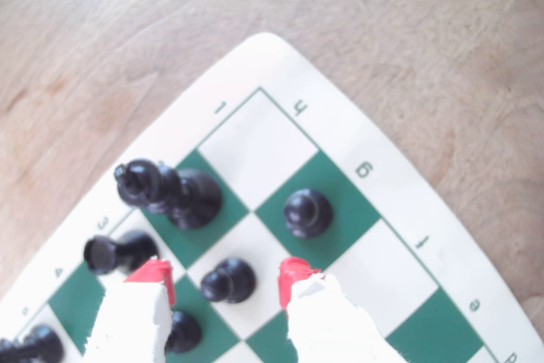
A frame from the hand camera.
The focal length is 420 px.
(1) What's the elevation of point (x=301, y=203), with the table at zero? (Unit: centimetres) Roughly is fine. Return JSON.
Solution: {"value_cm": 2}
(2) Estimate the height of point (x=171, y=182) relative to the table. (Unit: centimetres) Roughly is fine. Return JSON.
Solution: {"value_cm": 4}
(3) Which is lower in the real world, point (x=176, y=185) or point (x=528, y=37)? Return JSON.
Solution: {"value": "point (x=528, y=37)"}
